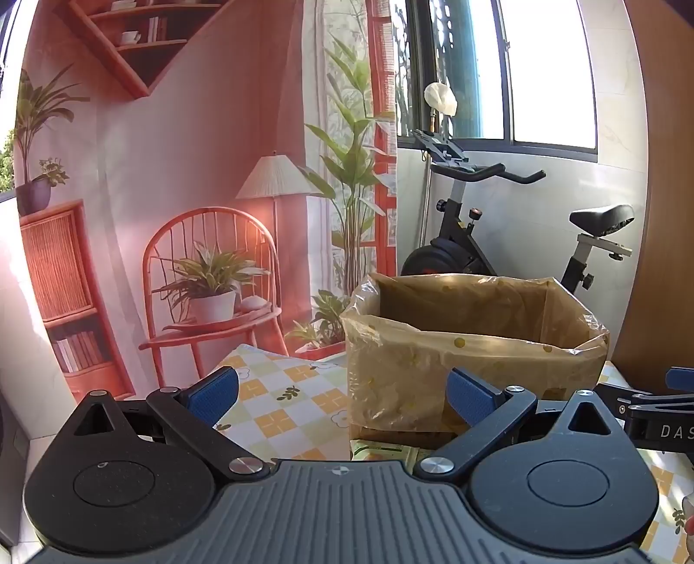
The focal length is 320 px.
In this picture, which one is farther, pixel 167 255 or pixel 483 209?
pixel 483 209

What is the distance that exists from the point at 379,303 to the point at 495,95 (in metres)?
1.480

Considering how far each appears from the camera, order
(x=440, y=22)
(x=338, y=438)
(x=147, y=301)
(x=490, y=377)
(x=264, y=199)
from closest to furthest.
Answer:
(x=490, y=377)
(x=338, y=438)
(x=147, y=301)
(x=264, y=199)
(x=440, y=22)

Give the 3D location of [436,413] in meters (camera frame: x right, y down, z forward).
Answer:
(0.104, 0.131, 0.331)

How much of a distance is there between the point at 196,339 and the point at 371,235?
678mm

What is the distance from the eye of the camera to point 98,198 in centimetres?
59.3

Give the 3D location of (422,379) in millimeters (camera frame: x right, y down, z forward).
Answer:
(83, 88, 320)

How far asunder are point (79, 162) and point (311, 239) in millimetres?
716

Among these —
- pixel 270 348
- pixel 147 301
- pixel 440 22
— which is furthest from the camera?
pixel 440 22

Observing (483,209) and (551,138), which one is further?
(483,209)

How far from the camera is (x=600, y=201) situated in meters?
0.940

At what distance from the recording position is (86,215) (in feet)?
1.916

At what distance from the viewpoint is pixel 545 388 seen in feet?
0.892

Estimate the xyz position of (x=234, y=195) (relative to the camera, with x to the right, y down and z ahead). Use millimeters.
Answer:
(-289, -262, 809)

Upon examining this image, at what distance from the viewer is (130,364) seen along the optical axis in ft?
2.466

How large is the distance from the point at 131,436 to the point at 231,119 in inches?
34.28

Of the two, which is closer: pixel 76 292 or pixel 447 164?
pixel 76 292

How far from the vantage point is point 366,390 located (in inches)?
13.90

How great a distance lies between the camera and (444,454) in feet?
0.208

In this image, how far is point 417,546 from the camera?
0.039 m

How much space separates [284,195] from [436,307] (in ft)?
1.963

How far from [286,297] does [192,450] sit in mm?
952

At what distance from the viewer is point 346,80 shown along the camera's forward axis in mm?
877
